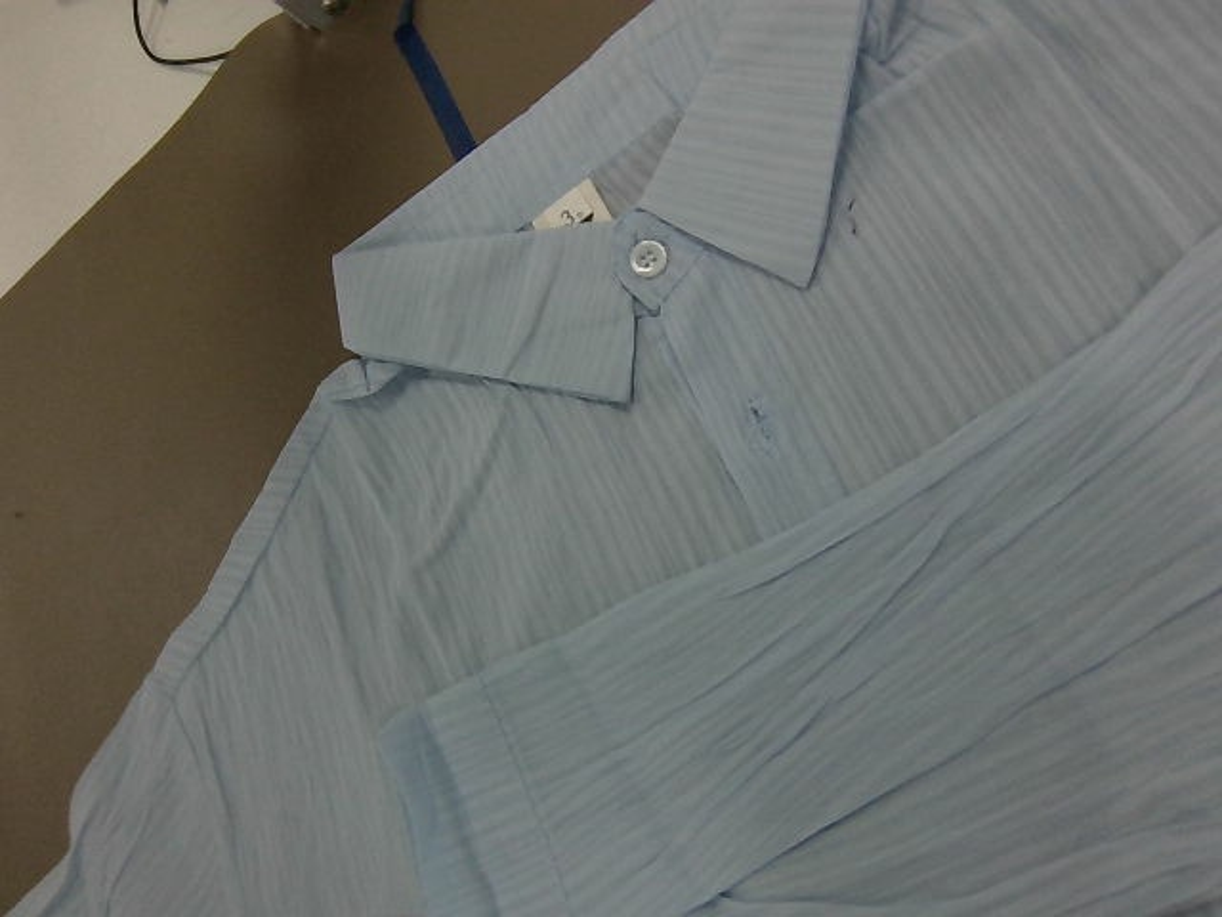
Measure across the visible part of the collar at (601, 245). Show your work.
Actual size ≈ 16.9 cm
Endpoints: (445, 371), (857, 42)
Size in pixels = √((857 - 445)² + (371 - 42)²) = 527 px
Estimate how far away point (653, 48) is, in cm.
30.1
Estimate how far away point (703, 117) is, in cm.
28.6
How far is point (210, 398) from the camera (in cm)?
36.7
